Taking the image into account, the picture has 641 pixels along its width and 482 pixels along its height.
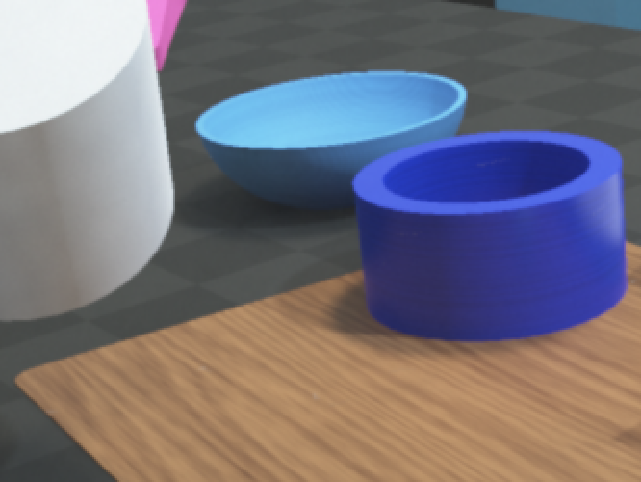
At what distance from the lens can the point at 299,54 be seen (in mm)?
1072

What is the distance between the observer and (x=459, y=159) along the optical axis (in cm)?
66.7

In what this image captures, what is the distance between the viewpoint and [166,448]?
0.545 m

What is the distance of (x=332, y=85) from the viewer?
834mm

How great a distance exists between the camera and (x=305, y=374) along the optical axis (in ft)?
1.935

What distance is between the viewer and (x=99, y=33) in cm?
46.6

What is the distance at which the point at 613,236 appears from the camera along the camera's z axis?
0.611 m

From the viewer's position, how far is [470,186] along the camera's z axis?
67.1 centimetres

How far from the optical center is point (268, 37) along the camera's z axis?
3.714 feet
